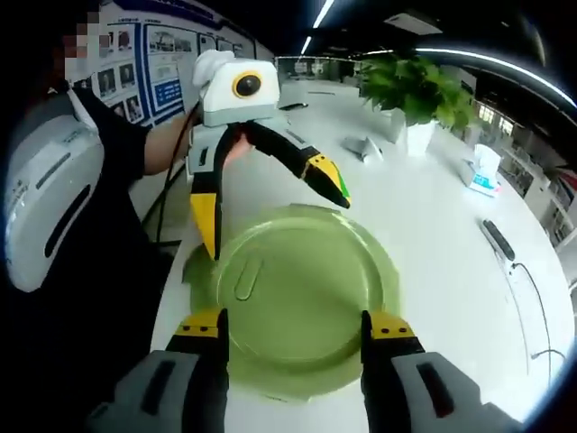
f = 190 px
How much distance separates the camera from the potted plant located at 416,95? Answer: 0.335m
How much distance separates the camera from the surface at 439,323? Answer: 0.162m
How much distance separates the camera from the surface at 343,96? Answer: 1.300m
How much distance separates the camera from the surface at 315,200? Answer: 0.319m
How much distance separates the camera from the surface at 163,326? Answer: 0.161m
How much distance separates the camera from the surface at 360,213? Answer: 0.298m
